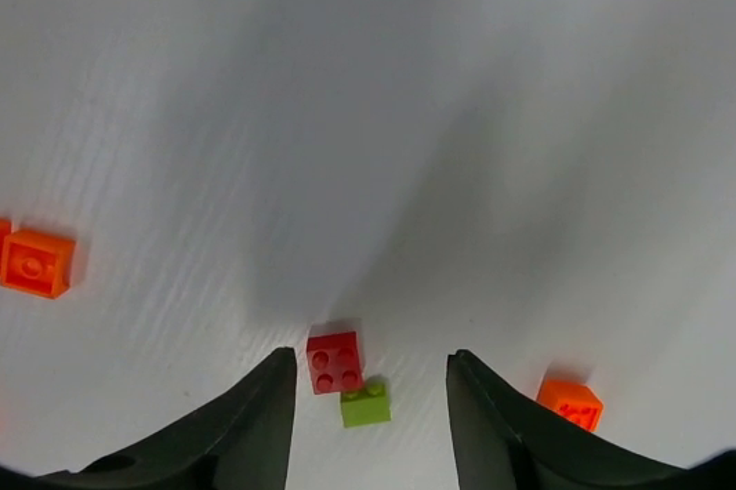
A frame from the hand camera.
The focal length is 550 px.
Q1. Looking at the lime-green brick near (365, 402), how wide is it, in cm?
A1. Somewhere near 1.6cm.

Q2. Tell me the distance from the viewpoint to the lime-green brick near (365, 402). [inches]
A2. Its depth is about 7.0in.

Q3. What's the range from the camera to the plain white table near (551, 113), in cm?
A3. 15.6cm or so.

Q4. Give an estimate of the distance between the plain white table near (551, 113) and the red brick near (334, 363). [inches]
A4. Roughly 3.9in.

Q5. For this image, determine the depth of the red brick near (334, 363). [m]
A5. Its depth is about 0.172m.

